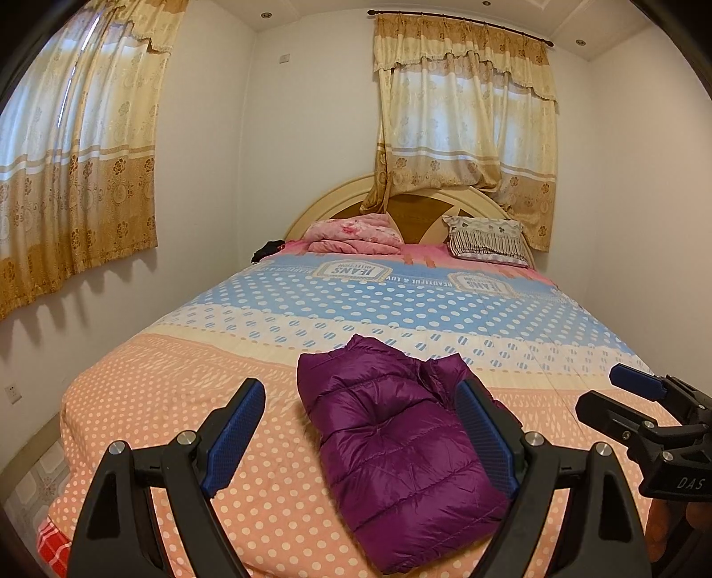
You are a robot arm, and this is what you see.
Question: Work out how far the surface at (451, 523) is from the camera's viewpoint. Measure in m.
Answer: I'd say 0.18 m.

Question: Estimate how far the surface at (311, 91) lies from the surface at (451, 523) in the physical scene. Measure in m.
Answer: I'd say 2.42 m.

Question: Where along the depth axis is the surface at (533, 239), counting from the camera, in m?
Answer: It's 1.70 m away.

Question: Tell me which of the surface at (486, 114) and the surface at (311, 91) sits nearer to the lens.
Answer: The closer one is the surface at (486, 114).

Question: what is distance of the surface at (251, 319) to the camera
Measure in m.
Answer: Maybe 0.71 m.

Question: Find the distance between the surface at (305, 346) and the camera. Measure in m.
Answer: Maybe 0.61 m.

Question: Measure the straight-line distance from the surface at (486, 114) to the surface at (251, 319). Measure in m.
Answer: Just about 1.95 m.

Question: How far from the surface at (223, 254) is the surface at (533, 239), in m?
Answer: They're about 2.43 m apart.

